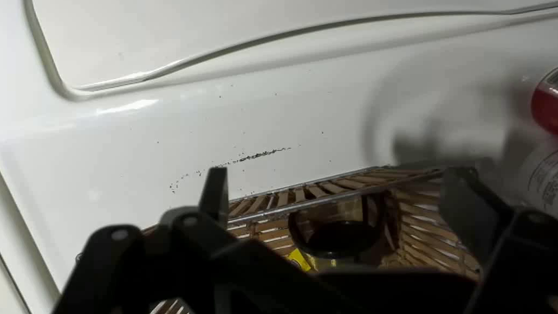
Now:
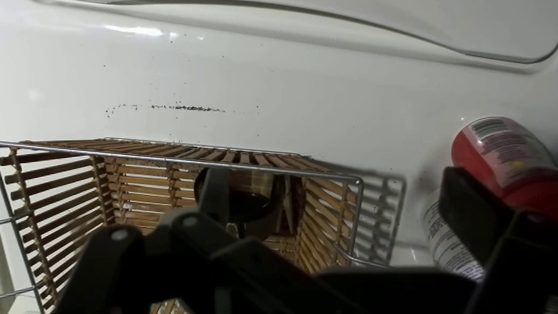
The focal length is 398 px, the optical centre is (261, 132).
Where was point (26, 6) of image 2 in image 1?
[64, 109]
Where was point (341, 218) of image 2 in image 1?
hidden
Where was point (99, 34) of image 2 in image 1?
[144, 113]
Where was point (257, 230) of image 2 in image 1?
[370, 258]
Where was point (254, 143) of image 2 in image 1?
[329, 169]
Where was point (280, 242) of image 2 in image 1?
[386, 263]
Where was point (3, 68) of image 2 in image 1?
[56, 177]
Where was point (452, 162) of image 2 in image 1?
[538, 125]
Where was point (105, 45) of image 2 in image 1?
[153, 121]
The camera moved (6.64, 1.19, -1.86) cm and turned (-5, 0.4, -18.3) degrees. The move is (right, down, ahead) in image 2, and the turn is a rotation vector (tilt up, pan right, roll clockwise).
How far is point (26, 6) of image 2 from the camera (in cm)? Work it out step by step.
Same point in image 1: (64, 109)
Lens distortion: small
Corrected for the turn = (64, 109) rotated by (5, -0.4, 18.3) degrees = (81, 12)
Parallax in x = 81 - 26 = 55 px
Pixels from centre = 81 - 261 = -180 px
Depth = (focal length × move right - pixels from centre × move ahead) / parallax = (398 × 6.64 - (-180) × (-1.86)) / 55 = (2642.72 - 334.8) / 55 = 2307.92 / 55 = 42.0 cm
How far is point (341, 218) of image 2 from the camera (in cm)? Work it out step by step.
Same point in image 1: hidden, so can't triangulate
Depth by eye ≈ 37.7 cm
